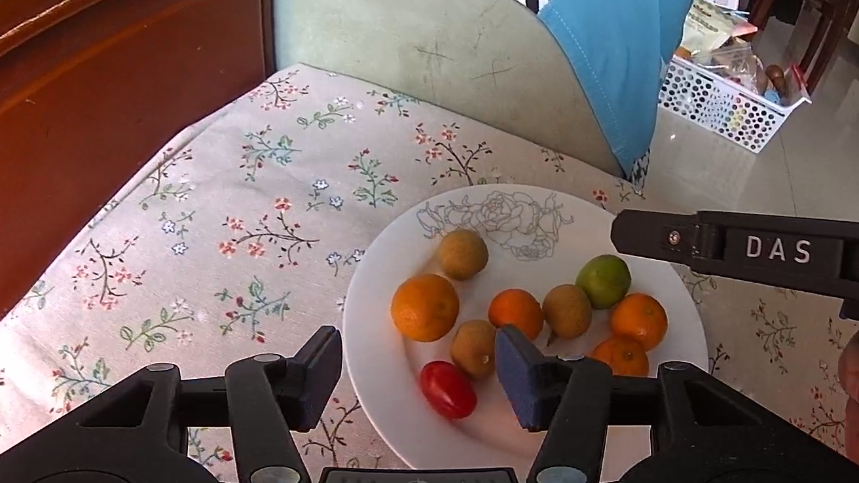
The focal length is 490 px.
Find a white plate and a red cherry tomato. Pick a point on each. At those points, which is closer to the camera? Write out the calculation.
White plate: at (675, 288), depth ≈ 27.0 cm
Red cherry tomato: at (448, 389), depth ≈ 21.4 cm
Depths: 21.4 < 27.0
Closer: red cherry tomato
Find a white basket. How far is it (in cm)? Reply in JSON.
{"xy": [726, 106], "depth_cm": 101.9}
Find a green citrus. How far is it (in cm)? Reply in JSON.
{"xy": [602, 281], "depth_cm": 25.2}
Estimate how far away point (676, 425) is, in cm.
7.0
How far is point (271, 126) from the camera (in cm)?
35.5
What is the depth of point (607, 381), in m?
0.090
